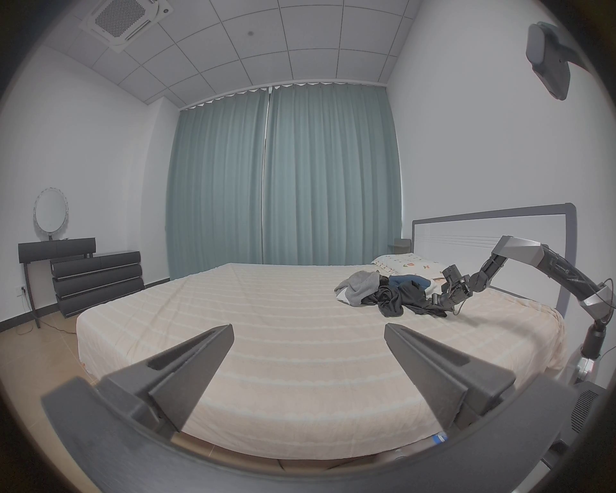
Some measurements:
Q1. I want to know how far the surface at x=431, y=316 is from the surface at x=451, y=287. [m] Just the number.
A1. 0.15

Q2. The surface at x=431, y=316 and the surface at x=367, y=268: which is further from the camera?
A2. surface at x=367, y=268

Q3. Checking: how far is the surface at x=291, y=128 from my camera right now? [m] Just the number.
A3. 1.84

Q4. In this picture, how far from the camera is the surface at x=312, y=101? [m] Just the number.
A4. 1.80

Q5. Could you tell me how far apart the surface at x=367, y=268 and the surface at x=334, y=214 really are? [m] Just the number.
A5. 0.77

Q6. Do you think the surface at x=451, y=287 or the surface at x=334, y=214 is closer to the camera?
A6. surface at x=451, y=287

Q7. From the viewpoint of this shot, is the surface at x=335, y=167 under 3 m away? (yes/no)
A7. Yes.

